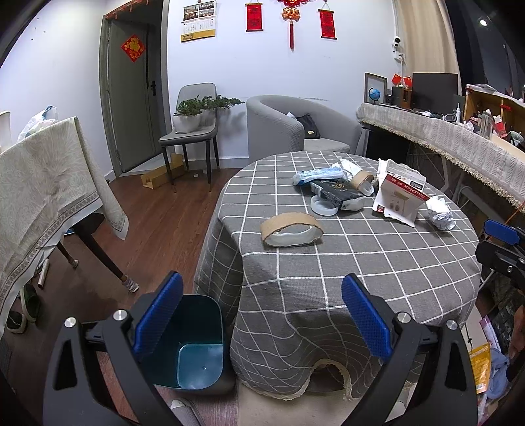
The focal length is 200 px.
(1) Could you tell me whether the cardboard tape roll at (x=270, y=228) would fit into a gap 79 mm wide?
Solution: Yes.
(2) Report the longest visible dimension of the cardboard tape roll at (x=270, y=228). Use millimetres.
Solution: Approx. 61 mm.
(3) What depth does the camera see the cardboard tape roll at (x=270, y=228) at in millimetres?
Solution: Approx. 199 mm.
